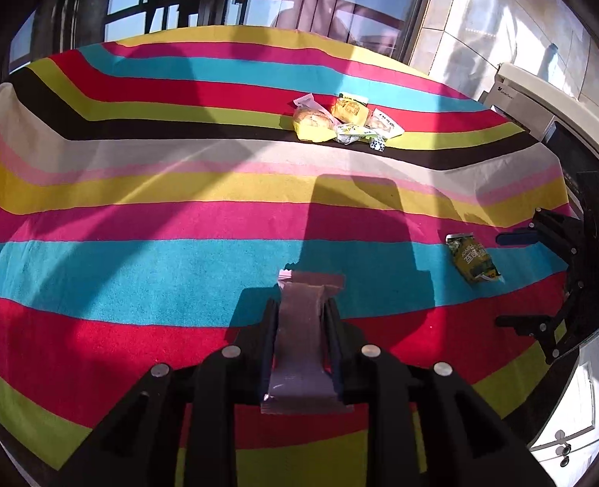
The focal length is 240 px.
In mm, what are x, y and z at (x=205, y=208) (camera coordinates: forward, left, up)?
(182, 76, 28)

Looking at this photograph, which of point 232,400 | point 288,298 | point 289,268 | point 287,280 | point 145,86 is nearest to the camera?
point 232,400

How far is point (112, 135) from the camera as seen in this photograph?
0.23 m

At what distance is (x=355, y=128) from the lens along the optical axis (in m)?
0.30

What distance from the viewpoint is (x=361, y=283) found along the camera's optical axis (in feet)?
0.53

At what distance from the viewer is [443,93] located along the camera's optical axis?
0.40 m

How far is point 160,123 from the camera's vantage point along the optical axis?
0.864 feet

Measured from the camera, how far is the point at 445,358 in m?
0.13

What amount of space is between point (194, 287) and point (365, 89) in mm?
455

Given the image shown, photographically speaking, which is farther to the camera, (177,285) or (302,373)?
(177,285)

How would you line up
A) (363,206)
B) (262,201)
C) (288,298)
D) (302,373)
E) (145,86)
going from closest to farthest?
(302,373)
(288,298)
(262,201)
(363,206)
(145,86)

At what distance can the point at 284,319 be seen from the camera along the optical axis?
0.10 metres

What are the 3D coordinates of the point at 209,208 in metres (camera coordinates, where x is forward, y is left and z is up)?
(0.183, 0.073, 0.029)

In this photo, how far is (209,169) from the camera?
0.22 meters

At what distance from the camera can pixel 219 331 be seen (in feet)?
0.39

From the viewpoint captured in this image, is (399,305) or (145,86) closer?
(399,305)

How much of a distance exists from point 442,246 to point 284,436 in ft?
0.69

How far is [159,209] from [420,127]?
1.471ft

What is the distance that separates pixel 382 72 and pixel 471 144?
9.19 inches

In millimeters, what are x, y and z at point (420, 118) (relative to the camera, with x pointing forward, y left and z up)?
(386, -242, 252)

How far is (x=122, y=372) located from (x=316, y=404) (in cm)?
10.4

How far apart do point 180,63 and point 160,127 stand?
171 mm

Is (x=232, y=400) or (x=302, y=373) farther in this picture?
(x=302, y=373)
